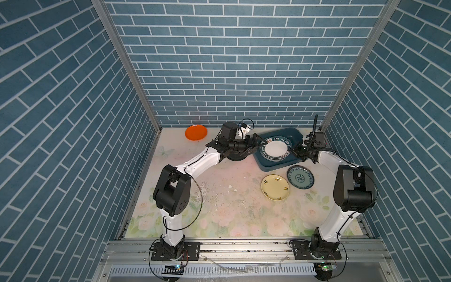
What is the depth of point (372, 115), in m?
0.834
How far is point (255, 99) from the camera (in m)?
1.095
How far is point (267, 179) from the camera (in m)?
0.973
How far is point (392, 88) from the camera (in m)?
0.731
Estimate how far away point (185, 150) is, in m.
1.139
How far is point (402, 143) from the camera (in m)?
0.681
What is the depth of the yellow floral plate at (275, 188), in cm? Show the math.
Edges: (275, 174), (275, 201)
Actual span ≈ 15.1 cm
Span in the image = 201 - 174 = 27 px
Focal length ≈ 170 px
Depth = focal length × actual span / span in the image = 170 × 15.1 / 27 = 95.1 cm
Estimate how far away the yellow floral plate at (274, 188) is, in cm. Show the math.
Edges: (260, 188), (289, 188)
Actual span ≈ 15.7 cm
Span in the image = 289 - 260 = 29 px
Depth = focal length × actual span / span in the image = 170 × 15.7 / 29 = 92.0 cm
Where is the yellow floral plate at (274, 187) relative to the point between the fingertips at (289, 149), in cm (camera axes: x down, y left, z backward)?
20.7, 9.8, 4.7
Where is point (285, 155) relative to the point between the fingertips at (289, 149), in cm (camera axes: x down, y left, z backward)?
3.2, 3.1, 2.6
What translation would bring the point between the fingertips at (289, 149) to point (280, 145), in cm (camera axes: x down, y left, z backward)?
-2.6, 2.9, -9.2
